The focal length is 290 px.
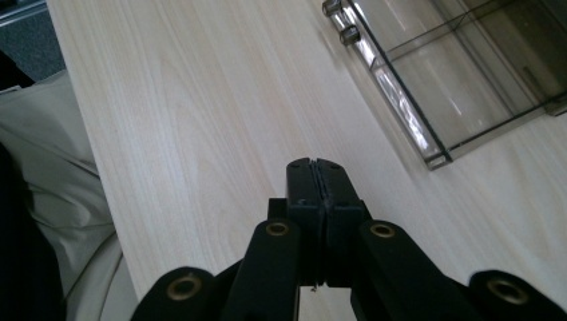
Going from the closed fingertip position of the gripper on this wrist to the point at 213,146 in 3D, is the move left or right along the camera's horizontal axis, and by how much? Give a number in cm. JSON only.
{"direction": "left", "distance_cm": 5.6}

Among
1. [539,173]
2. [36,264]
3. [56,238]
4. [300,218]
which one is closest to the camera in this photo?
[300,218]

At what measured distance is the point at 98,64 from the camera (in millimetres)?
215

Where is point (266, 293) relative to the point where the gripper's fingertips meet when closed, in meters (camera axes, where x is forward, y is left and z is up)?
(-0.060, 0.012, -0.016)

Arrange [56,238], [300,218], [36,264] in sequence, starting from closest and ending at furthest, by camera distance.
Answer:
[300,218] → [36,264] → [56,238]

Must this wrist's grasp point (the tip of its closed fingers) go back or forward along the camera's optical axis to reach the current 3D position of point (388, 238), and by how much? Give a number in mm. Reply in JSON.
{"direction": "back", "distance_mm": 45}

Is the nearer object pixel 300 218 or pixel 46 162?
pixel 300 218

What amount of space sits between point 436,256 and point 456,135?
3.10 inches

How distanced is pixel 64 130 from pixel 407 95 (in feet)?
1.08

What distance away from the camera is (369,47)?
0.594ft

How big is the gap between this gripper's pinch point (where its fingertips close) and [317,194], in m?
0.03

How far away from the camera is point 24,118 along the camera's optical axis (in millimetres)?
292

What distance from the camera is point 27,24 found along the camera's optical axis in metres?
1.00

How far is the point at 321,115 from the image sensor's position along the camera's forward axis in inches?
7.80

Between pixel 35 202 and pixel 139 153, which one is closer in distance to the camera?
pixel 139 153

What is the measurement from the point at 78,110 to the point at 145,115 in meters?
0.16

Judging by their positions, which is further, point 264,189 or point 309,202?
point 264,189

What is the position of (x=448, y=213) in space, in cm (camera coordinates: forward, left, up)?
(18.1, -10.4, -3.3)

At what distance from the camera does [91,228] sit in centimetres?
29.6

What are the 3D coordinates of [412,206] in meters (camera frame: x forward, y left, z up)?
(0.183, -0.082, -0.029)

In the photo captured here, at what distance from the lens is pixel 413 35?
0.674 feet

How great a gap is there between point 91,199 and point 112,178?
140 millimetres

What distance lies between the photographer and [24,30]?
1.00m

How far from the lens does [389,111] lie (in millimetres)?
196

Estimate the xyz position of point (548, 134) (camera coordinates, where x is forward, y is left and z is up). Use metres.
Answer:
(0.187, -0.173, 0.017)

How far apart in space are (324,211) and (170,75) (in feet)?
0.58

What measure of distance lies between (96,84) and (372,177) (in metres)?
0.21
